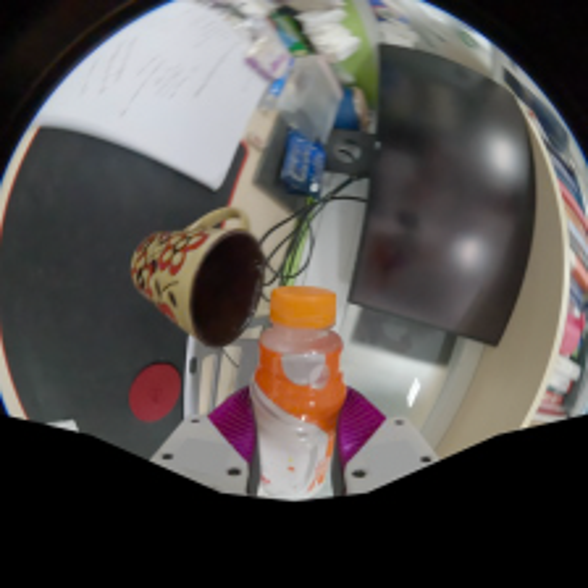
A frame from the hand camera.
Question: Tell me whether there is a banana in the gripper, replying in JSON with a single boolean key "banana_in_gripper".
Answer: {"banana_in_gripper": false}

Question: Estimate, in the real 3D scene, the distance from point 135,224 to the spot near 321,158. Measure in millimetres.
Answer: approx. 338 mm

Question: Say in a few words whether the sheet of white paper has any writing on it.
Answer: Yes, it has writing.

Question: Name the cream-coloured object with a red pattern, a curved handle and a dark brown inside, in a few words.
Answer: a patterned mug

